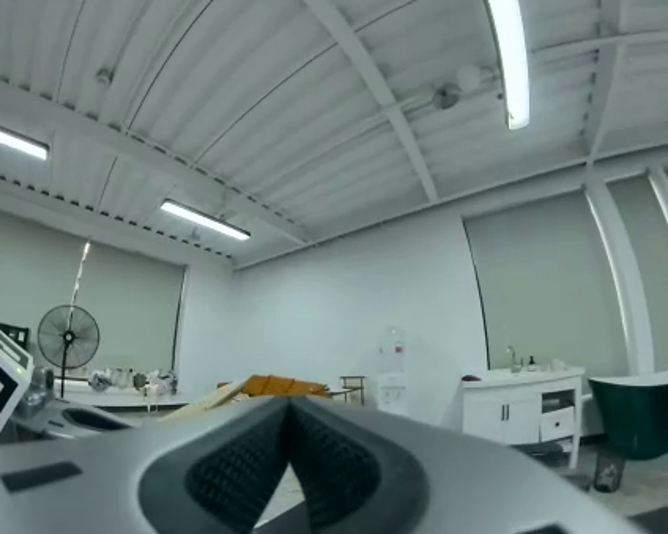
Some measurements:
<question>camera to pixel 301,107 longer than camera to pixel 226,281? Yes or no?</question>
<answer>no</answer>
<question>camera to pixel 259,96 longer than camera to pixel 378,150? Yes or no?</question>
<answer>no</answer>
<question>camera to pixel 142,407 longer than camera to pixel 405,90? Yes or no?</question>
<answer>yes</answer>
<question>how far between pixel 301,107 and pixel 359,322
Answer in m.</question>
<answer>2.48 m</answer>
<question>Can you tell how far pixel 359,322 is from the camera in m?</question>
<answer>3.07 m</answer>
